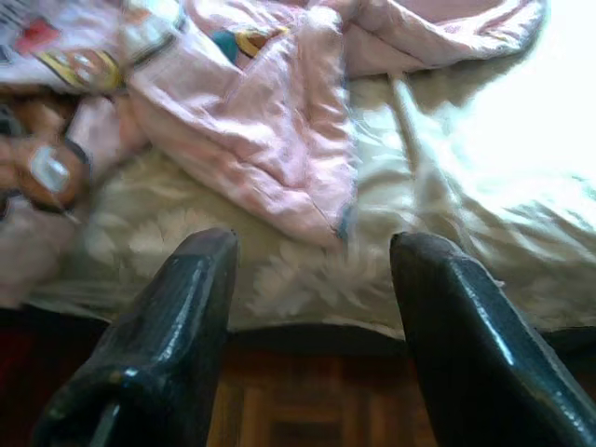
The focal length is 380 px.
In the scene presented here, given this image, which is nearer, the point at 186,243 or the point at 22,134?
the point at 186,243

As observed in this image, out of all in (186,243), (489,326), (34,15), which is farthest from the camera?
(34,15)

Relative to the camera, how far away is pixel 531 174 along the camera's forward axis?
407mm

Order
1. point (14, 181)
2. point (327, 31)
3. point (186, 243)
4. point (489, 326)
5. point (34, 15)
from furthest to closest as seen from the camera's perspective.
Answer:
point (34, 15), point (327, 31), point (14, 181), point (186, 243), point (489, 326)

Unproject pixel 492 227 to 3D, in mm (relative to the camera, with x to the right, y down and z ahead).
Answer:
(206, 9, 382)

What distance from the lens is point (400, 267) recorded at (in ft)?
0.319

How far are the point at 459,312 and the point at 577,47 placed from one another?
25.91 inches

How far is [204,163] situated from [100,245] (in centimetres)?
14.2

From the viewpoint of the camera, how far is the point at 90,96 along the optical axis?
0.385m

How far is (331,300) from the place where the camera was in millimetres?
426

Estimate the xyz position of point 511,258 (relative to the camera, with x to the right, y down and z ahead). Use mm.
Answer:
(228, 41, 384)

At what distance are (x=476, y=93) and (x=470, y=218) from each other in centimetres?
19.0

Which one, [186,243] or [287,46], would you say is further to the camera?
[287,46]

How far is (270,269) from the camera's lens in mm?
395

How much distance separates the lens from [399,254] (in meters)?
0.099

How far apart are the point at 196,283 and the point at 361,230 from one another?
1.068 feet

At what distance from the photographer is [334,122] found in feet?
1.297

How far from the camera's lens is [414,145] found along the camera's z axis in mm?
415

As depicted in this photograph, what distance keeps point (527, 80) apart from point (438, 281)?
54.4cm

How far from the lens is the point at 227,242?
0.293 ft

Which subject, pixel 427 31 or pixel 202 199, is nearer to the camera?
pixel 202 199

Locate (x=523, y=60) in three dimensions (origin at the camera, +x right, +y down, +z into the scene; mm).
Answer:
(323, -222, 514)

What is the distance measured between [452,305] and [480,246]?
35.5 centimetres
